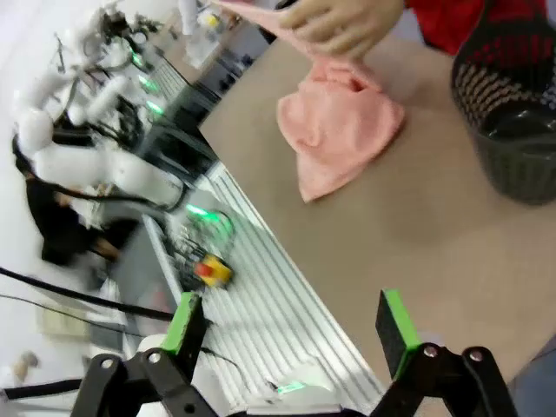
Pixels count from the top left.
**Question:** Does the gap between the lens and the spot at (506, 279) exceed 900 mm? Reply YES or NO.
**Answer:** NO

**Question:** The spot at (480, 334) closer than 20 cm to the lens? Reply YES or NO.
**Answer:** NO

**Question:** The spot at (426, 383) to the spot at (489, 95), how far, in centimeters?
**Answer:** 53.2 cm

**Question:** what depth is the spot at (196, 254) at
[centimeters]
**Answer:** 107.0 cm

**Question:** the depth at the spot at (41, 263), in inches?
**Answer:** 85.2 in

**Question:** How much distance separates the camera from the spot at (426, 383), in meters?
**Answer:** 0.079 m

